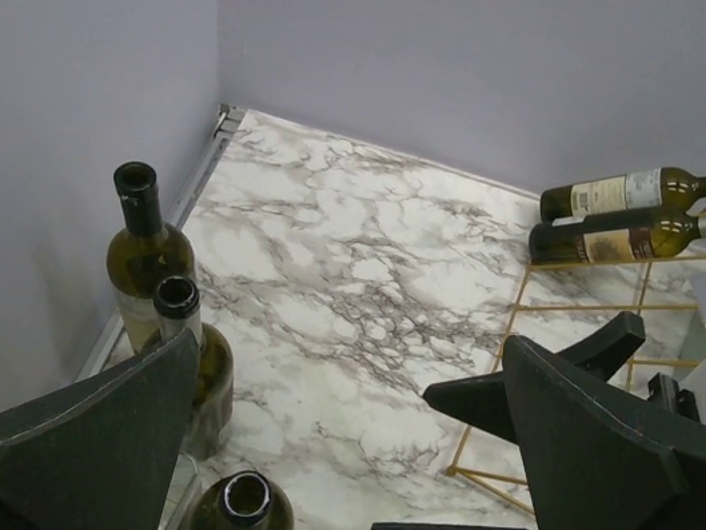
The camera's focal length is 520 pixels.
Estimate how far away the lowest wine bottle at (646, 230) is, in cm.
71.5
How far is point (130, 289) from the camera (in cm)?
44.5
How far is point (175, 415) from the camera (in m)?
0.133
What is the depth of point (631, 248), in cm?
69.7
